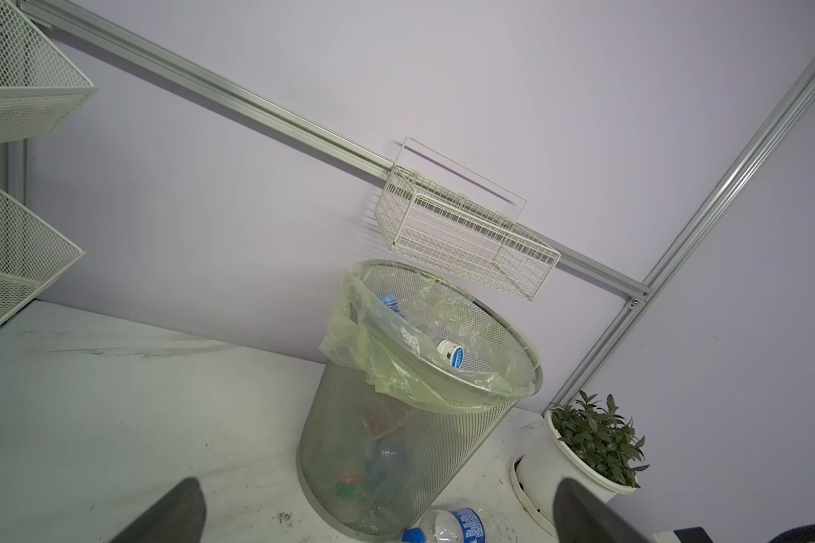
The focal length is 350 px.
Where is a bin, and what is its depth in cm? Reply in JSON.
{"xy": [403, 415], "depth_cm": 36.3}
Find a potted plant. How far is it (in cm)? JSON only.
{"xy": [591, 449], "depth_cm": 58.9}
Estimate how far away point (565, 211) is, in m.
0.694
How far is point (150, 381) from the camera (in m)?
0.519
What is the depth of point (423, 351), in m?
0.321
